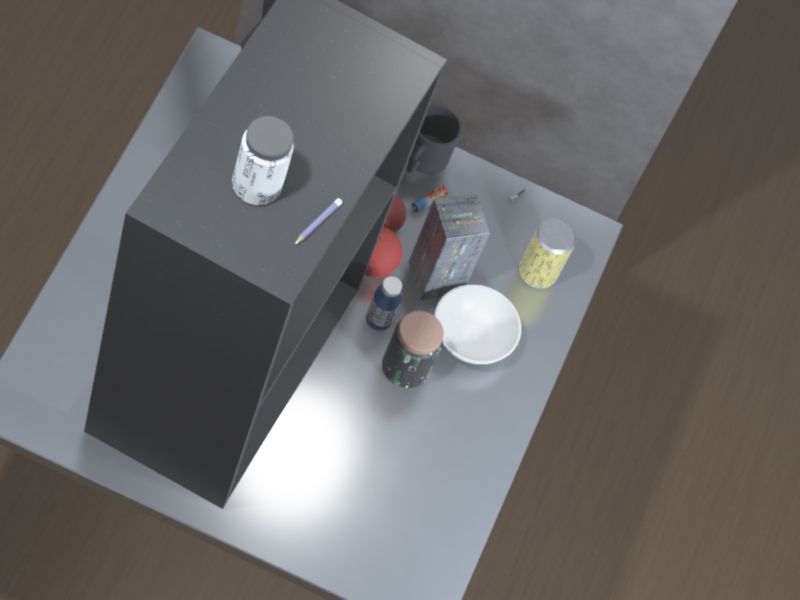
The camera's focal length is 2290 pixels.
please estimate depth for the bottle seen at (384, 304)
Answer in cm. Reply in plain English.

Seen from the camera, the bottle seen at (384, 304) lies at a depth of 360 centimetres.

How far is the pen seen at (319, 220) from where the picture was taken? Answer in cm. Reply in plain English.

The estimated depth of the pen seen at (319, 220) from the camera is 297 centimetres.

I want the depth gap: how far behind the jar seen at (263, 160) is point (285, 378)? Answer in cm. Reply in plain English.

Seen from the camera, point (285, 378) lies further off than the jar seen at (263, 160) by about 69 centimetres.

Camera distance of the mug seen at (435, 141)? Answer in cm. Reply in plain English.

The scene depth at the mug seen at (435, 141) is 387 centimetres.

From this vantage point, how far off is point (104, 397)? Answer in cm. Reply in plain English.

In camera coordinates, point (104, 397) has a depth of 336 centimetres.

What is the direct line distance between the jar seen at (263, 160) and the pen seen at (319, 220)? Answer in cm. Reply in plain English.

The direct distance between the jar seen at (263, 160) and the pen seen at (319, 220) works out to 13 centimetres.

